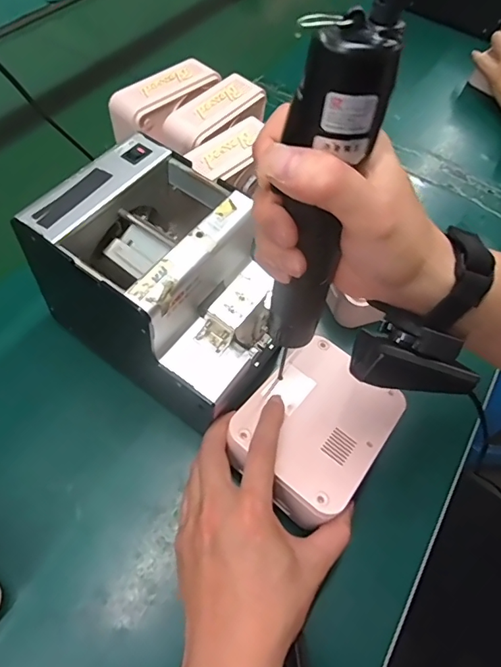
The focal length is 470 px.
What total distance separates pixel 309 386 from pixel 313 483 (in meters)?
0.077

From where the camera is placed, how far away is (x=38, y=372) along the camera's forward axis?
0.448 metres

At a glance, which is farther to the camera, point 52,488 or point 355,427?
point 52,488

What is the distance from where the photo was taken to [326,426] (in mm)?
364

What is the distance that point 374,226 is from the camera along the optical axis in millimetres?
213

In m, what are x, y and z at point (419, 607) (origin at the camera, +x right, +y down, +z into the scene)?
(0.153, 0.246, 0.455)

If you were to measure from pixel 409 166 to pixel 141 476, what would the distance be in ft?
1.615

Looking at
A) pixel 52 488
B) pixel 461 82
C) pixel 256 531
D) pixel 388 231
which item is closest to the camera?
pixel 388 231

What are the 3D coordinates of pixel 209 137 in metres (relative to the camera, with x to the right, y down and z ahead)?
(-0.041, -0.196, 0.452)

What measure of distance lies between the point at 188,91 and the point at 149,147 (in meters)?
0.174

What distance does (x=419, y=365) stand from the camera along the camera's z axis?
0.902 ft

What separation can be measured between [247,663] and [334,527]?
0.321 ft

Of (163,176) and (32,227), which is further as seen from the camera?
(163,176)

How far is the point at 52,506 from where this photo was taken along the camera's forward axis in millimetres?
403

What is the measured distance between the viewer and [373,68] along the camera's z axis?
182mm

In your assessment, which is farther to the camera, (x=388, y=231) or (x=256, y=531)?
(x=256, y=531)

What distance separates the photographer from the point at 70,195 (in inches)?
12.77

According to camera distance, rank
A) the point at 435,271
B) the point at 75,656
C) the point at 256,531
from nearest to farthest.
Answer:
the point at 435,271
the point at 256,531
the point at 75,656

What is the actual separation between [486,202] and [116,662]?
0.604 meters

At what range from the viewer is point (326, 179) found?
0.646ft

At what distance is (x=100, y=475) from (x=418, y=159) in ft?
1.748

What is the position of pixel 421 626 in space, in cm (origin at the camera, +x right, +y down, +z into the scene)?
(15.2, 25.9, 44.8)

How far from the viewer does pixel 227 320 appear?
34.6 centimetres
